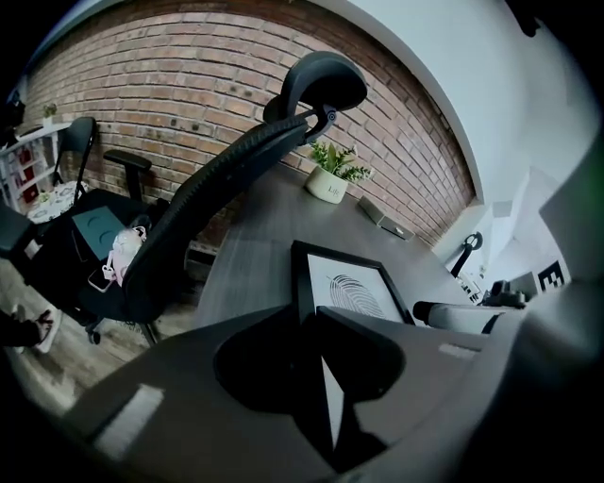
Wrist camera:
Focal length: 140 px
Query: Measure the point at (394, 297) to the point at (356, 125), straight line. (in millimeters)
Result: 644 mm or so.
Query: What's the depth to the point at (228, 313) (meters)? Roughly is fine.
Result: The camera is 0.09 m from the point at (228, 313).
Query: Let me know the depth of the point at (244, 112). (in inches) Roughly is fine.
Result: The point at (244, 112) sits about 16 in away.
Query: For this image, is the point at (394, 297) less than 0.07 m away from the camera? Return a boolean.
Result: False
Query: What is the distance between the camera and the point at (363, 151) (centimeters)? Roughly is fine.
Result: The point at (363, 151) sits about 56 cm away.
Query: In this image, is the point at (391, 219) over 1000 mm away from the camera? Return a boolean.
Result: False
